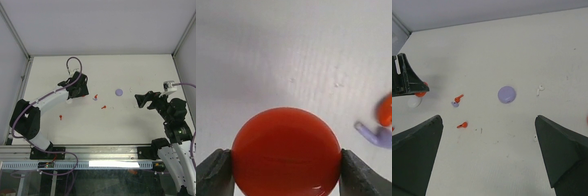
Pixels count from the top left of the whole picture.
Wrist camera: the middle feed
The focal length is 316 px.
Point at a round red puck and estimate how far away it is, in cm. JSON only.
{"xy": [285, 159], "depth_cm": 13.3}
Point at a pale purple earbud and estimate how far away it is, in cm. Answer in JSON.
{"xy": [377, 136], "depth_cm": 22.8}
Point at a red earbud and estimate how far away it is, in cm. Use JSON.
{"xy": [389, 104], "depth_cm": 22.1}
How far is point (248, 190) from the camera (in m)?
0.138
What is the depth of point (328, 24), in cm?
20.6
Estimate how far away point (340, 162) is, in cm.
14.0
